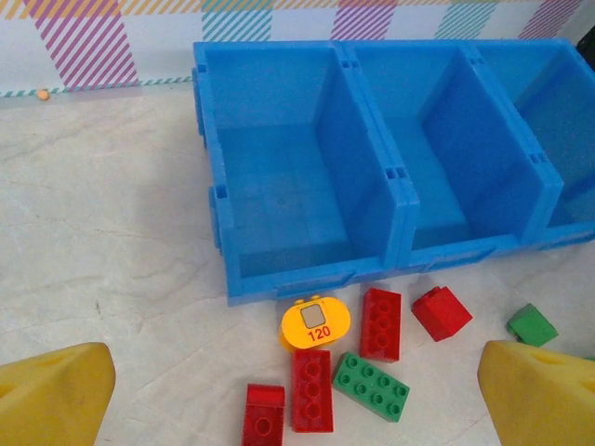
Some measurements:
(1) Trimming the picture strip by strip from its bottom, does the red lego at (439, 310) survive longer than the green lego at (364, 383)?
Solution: yes
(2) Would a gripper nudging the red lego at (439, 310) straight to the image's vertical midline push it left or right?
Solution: left
